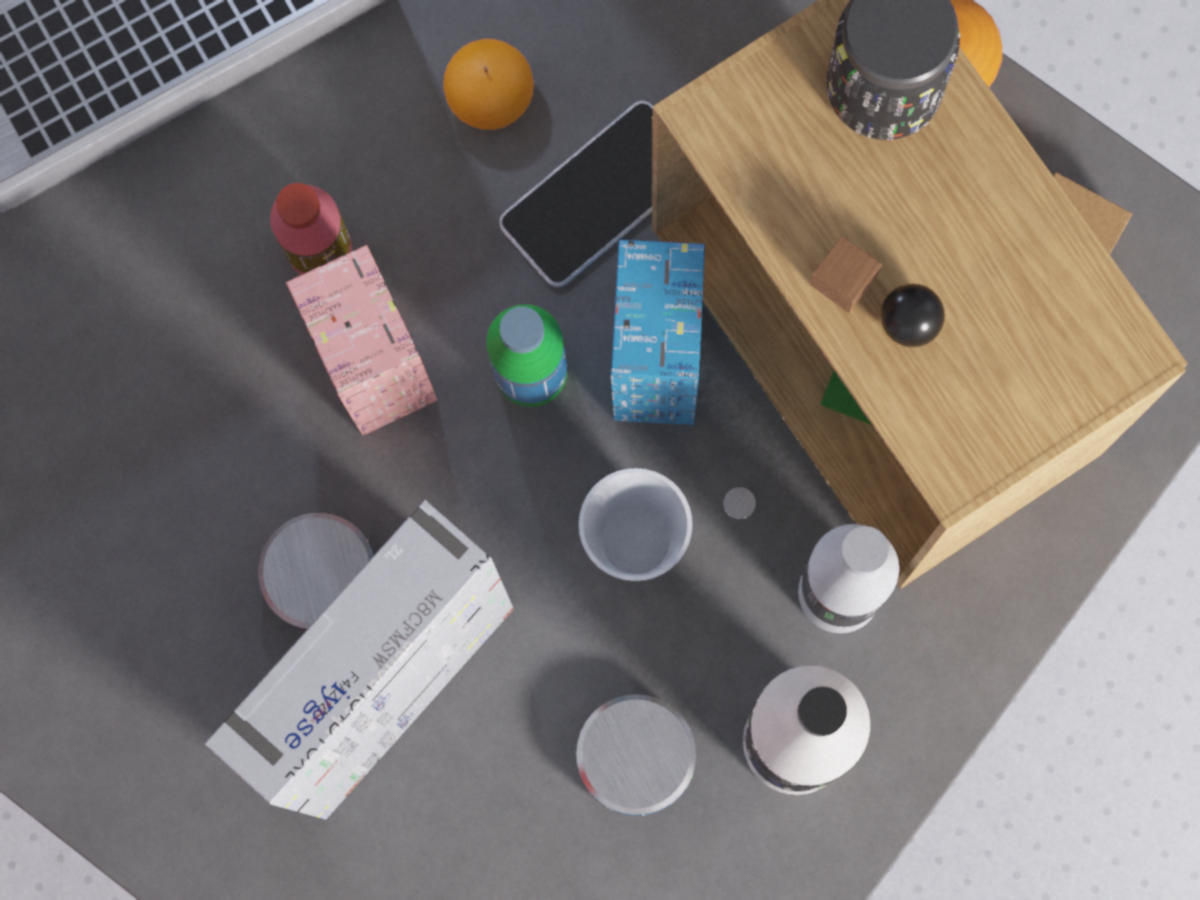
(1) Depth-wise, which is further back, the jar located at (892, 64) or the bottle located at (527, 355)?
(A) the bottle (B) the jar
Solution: A
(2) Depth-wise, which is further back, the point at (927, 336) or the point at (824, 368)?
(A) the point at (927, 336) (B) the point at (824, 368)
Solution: B
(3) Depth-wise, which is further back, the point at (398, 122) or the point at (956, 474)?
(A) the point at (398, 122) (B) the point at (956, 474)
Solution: A
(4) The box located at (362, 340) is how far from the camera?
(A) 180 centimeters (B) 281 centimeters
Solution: A
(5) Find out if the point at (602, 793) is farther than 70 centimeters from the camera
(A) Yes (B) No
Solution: A
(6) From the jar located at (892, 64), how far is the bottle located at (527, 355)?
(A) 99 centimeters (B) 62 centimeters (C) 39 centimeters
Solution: C
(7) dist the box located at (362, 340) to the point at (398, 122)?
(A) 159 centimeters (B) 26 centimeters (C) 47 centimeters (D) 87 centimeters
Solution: B
